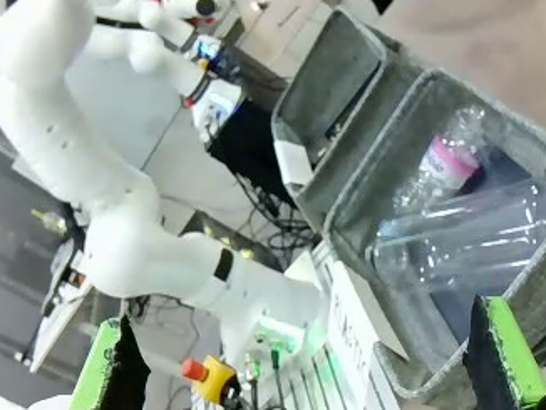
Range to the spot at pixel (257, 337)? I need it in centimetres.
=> 99.2
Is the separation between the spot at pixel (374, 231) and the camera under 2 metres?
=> yes
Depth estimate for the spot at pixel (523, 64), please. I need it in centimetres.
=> 72.5
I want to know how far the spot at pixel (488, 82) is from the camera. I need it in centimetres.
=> 76.8
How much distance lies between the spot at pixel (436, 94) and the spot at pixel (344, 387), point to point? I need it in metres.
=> 0.399
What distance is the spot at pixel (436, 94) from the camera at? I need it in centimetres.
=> 64.1
